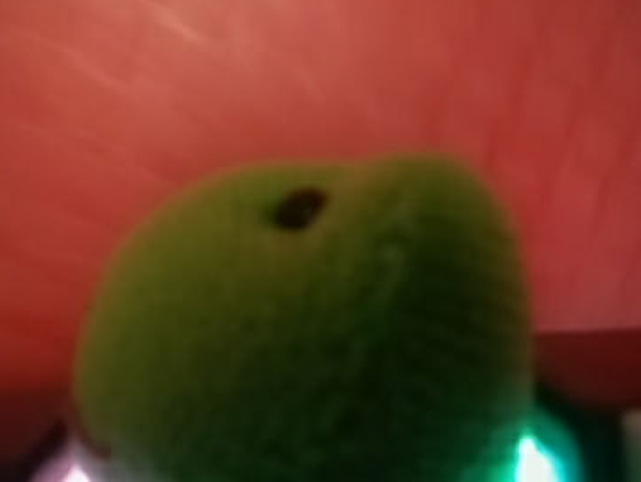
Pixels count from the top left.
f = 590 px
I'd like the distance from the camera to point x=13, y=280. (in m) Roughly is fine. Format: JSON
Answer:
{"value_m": 0.08}
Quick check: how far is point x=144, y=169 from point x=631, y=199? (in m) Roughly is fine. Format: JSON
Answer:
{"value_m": 0.07}
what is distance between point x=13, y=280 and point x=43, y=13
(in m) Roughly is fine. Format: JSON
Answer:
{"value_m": 0.04}
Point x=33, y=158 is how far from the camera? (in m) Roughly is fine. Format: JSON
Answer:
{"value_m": 0.08}
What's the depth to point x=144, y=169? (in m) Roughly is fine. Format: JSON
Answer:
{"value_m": 0.08}
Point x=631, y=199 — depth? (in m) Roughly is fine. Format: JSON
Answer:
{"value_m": 0.09}
